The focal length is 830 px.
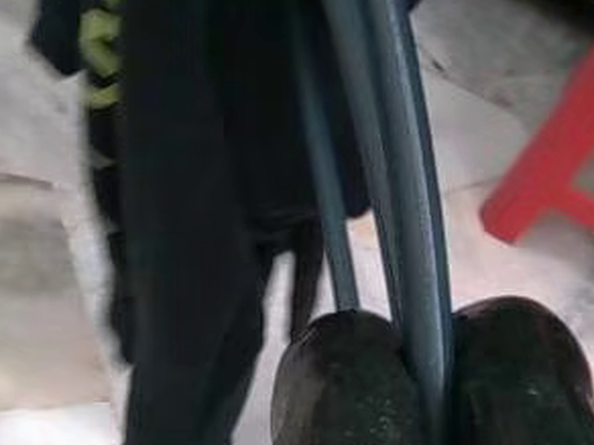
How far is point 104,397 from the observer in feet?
2.87

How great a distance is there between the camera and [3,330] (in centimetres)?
90.2

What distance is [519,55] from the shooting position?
1240 mm

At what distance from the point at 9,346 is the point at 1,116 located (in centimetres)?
30.5

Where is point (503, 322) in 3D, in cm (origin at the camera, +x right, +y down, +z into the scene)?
(2.1, 1.0, 8.0)

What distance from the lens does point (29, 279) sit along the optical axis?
0.94 m

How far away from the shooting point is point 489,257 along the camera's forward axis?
3.429 ft

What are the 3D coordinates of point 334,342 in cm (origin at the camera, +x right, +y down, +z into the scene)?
(0.4, 1.2, 8.1)

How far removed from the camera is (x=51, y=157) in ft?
3.35

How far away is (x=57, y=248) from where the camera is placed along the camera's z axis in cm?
95.9

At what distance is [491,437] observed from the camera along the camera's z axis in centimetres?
6.6

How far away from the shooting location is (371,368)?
0.08 metres

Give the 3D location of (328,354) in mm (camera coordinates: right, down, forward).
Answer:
(3, 13, 80)
